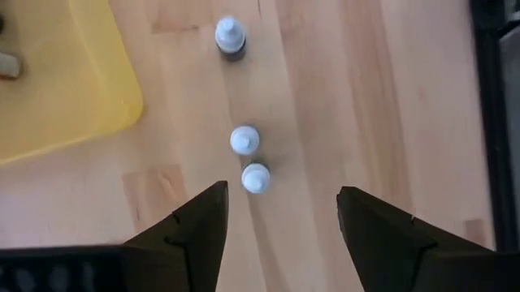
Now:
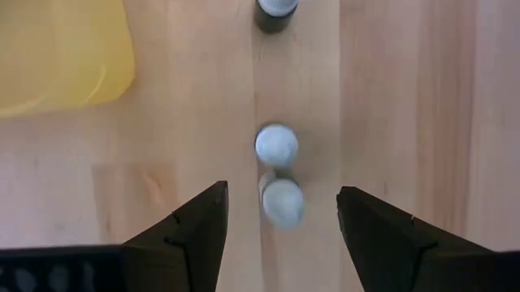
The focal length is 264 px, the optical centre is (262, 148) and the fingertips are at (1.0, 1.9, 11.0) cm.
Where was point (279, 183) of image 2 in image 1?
[251, 166]
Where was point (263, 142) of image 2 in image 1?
[235, 139]
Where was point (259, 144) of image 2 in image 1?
[233, 142]
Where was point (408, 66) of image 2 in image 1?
[339, 69]
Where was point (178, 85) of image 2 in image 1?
[174, 108]
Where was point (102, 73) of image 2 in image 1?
[126, 107]
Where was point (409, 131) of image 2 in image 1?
[349, 118]
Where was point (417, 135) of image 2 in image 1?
[356, 120]
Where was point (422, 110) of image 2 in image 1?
[356, 101]
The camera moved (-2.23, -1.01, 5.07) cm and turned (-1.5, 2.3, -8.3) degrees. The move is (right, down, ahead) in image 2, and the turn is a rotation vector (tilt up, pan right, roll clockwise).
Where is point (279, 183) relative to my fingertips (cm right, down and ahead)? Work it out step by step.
Match in image 1: (251, 166)
Lens distortion: small
With the camera's turn undone = (251, 166) rotated by (1.5, -2.3, 8.3) degrees = (238, 157)
Parallax in x = 238 − 279 = -41 px
Pixels from centre = 238 − 262 = -24 px
Depth = (focal length × move right − pixels from centre × move ahead) ÷ parallax = (264 × (-2.23) − (-24) × 5.07) ÷ (-41) = (-588.72 − (-121.68)) ÷ (-41) = -467.04 ÷ (-41) = 11.4 cm
Right of the camera = (x − centre x) × depth ÷ focal length = (279 − 262) × 11.4 ÷ 264 = 0.7 cm
Down from the camera = (y − centre y) × depth ÷ focal length = (183 − 148) × 11.4 ÷ 264 = 1.5 cm
From the fingertips = (right, down, depth) − fingertips = (0.7, 1.5, 11.4) − (1.0, 1.9, 11.0) = (-0.3, -0.4, 0.4) cm
Between the fingers? maybe
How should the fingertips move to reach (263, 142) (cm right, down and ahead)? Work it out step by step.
Match in image 1: (235, 139)
Lens distortion: small
With the camera's turn undone = (235, 139) rotated by (1.5, -2.3, 8.3) degrees = (226, 127)
Parallax in x = 226 − 263 = -37 px
Pixels from centre = 226 − 262 = -36 px
Depth = (focal length × move right − pixels from centre × move ahead) ÷ parallax = (264 × (-2.23) − (-36) × 5.07) ÷ (-37) = (-588.72 − (-182.52)) ÷ (-37) = -406.2 ÷ (-37) = 11.0 cm
Right of the camera = (x − centre x) × depth ÷ focal length = (263 − 262) × 11.0 ÷ 264 = 0.0 cm
Down from the camera = (y − centre y) × depth ÷ focal length = (142 − 148) × 11.0 ÷ 264 = -0.2 cm
From the fingertips = (right, down, depth) − fingertips = (0.0, -0.2, 11.0) − (1.0, 1.9, 11.0) = (-1.0, -2.1, 0.0) cm
Between the fingers? no
